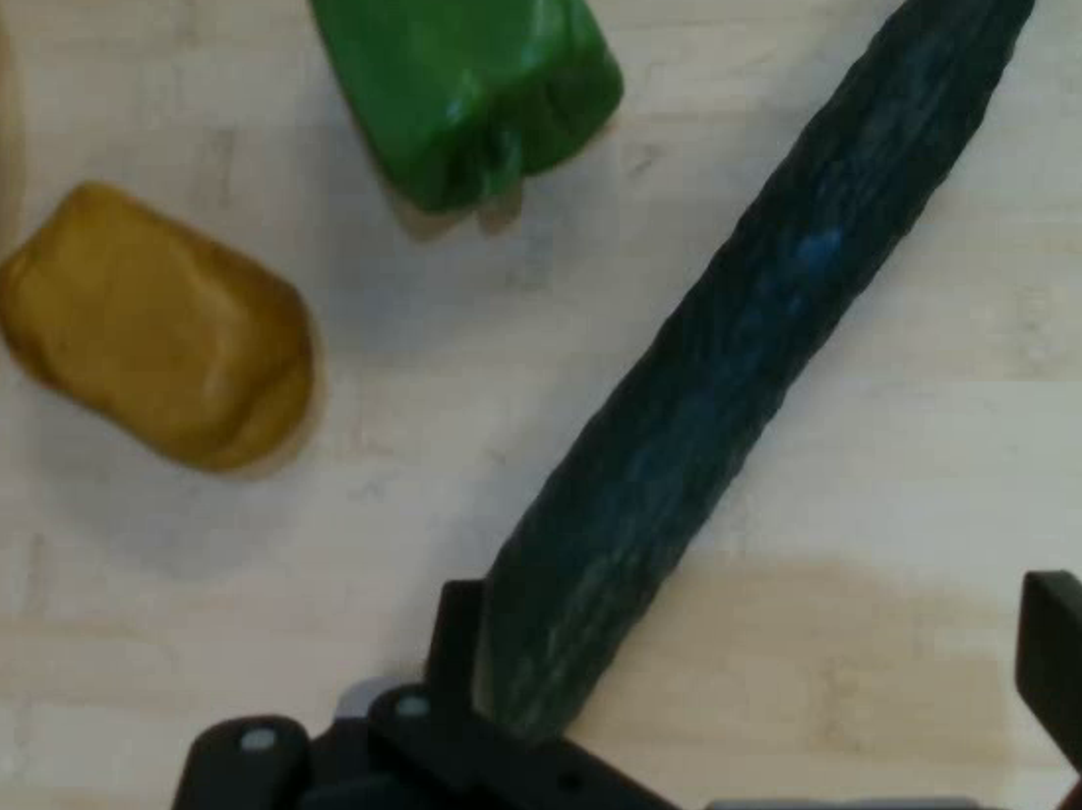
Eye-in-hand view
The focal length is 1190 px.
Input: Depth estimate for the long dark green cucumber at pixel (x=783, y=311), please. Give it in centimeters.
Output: Around 28.8 centimeters.
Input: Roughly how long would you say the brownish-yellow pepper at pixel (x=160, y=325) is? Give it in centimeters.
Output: Around 8.8 centimeters.
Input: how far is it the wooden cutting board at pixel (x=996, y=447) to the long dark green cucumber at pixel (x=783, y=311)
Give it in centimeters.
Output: Around 7.5 centimeters.
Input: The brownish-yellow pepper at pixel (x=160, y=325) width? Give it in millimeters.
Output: Around 55 millimeters.
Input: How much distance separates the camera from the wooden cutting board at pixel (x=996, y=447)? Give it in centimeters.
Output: Around 31.4 centimeters.
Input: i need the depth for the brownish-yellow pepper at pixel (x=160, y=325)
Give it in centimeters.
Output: Around 30.7 centimeters.
